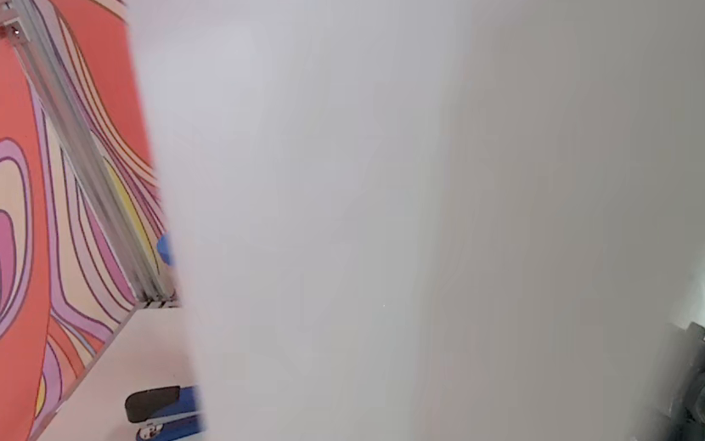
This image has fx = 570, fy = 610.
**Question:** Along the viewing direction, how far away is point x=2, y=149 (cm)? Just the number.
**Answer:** 80.2

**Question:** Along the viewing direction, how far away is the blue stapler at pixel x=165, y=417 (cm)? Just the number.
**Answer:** 67.8

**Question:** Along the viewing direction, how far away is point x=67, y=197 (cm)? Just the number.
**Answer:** 90.0

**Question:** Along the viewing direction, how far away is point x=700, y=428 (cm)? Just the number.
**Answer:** 47.0

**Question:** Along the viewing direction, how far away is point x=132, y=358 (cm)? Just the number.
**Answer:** 84.8

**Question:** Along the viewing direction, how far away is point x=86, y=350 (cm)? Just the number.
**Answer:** 89.8

